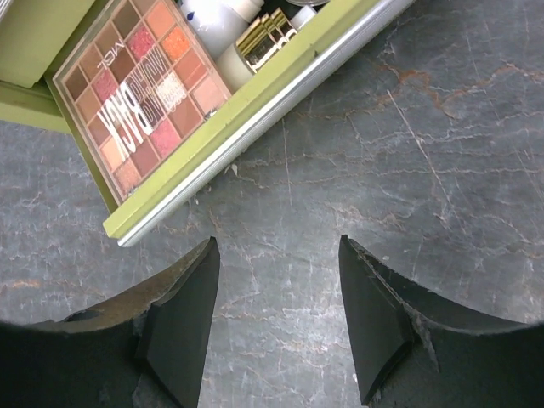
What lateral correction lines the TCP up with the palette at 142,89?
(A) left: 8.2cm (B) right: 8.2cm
A
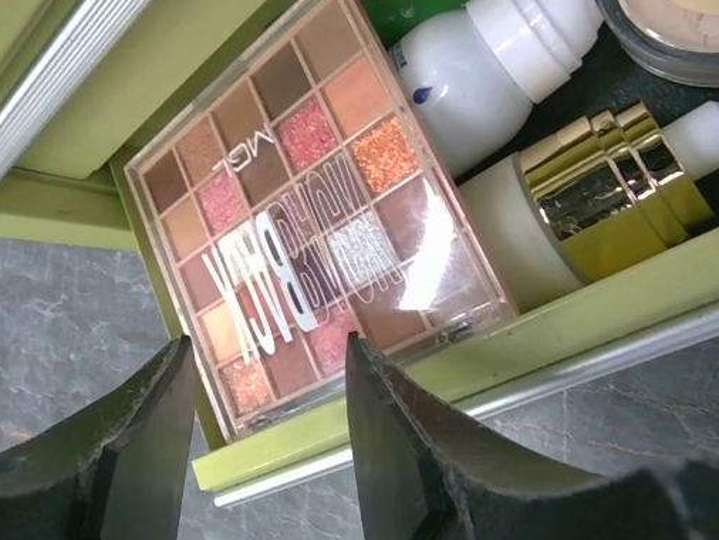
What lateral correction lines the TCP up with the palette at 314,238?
Right: 1.3cm
